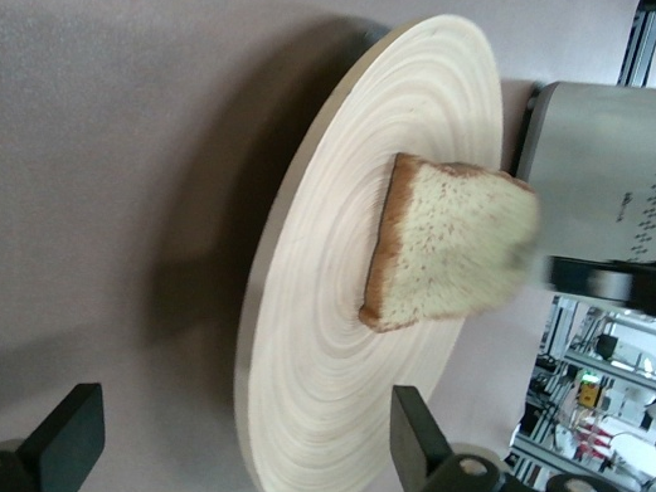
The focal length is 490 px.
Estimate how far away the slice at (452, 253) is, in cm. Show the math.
Real size ≈ 11.2 cm
Edges: (438, 318), (473, 166)
Size in the image = √((473 − 438)² + (318 − 166)²) = 156 px
Distance = focal length × real size ÷ size in the image = 490 × 11.2 ÷ 156 = 35.2 cm
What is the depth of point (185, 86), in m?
0.188
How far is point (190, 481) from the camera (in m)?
0.255
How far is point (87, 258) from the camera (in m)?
0.174
